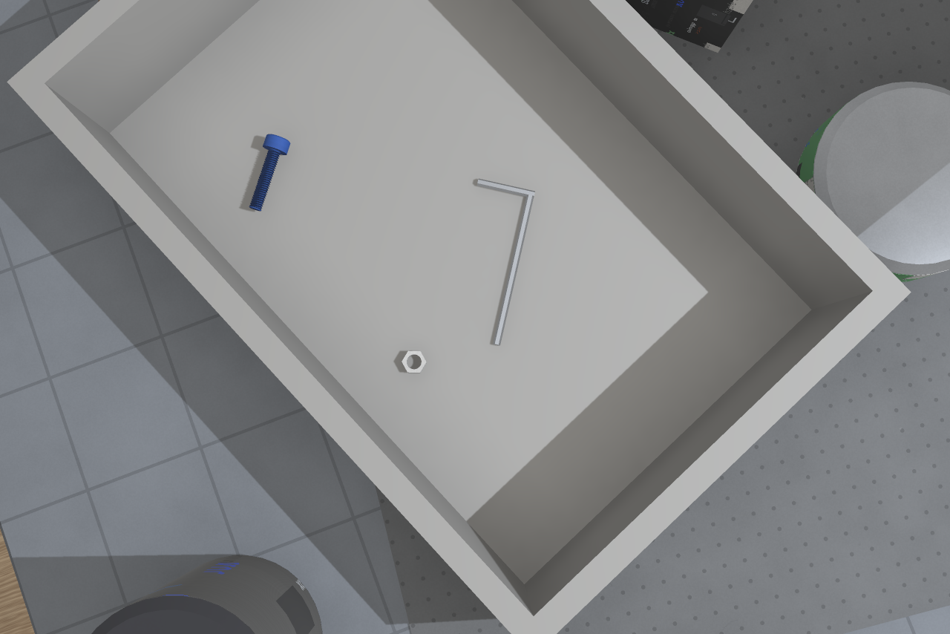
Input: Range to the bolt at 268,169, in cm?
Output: 46.4 cm
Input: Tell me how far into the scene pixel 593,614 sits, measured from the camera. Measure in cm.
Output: 45.7 cm
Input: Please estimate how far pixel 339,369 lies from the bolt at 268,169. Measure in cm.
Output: 9.6 cm
